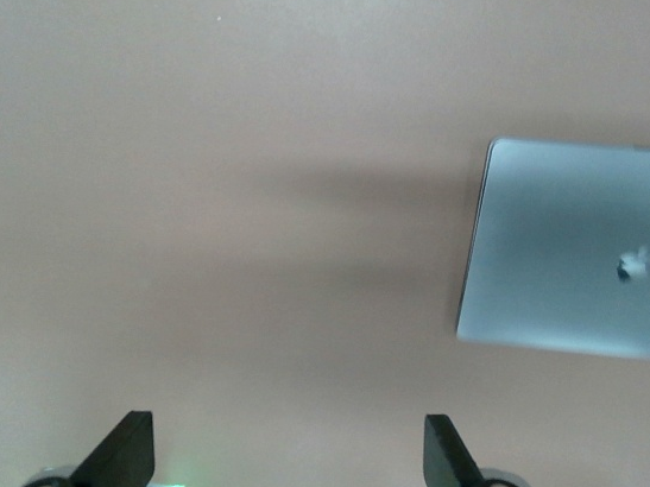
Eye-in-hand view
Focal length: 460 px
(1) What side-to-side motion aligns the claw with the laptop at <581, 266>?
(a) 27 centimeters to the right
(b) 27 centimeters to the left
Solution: a
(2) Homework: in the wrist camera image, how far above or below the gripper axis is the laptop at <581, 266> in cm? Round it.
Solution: 2 centimeters up
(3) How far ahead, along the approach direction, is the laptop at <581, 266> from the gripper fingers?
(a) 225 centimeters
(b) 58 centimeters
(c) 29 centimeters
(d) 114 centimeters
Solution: c
